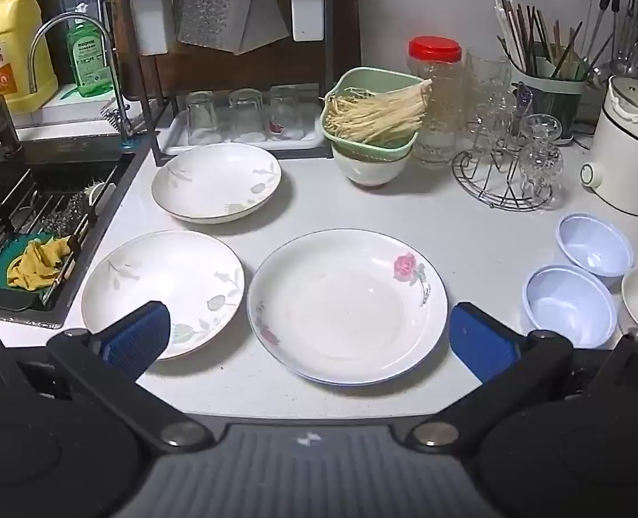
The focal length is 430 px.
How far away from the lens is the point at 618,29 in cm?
58.2

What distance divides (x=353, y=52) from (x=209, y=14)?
242 mm

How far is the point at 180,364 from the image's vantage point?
40.6 centimetres

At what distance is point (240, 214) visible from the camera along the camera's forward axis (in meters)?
0.53

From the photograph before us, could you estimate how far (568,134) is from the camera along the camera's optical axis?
0.70m

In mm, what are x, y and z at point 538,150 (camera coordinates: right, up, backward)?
(301, 141, -522)

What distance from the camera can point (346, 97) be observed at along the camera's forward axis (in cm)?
57.0

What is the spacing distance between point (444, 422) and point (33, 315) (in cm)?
51.8

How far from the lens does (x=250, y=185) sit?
60.8cm

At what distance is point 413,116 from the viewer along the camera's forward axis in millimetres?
507

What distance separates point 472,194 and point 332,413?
0.39m

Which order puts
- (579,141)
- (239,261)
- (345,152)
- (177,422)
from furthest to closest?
(579,141) → (345,152) → (239,261) → (177,422)

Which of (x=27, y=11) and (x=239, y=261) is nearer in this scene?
(x=239, y=261)

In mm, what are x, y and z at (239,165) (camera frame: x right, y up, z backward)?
(-118, 138, -623)

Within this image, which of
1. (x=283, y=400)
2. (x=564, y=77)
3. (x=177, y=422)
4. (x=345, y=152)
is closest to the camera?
(x=177, y=422)

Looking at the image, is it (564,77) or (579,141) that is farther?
(579,141)

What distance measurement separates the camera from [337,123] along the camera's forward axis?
1.828 ft

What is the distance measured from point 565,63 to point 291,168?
0.50 metres

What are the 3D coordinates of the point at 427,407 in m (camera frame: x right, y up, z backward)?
(0.099, -0.140, -0.375)

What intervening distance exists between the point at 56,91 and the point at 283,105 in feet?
1.88

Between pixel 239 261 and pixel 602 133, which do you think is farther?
pixel 602 133

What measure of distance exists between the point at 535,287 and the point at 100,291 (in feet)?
1.60

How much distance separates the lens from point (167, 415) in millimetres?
68
